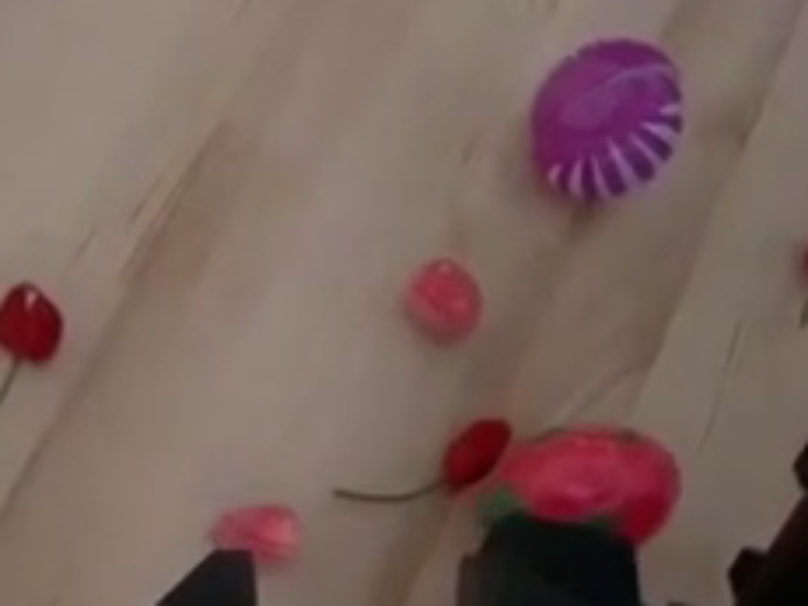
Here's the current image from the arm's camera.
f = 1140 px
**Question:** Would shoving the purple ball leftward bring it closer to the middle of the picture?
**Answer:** yes

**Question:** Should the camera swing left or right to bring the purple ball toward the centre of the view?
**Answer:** right

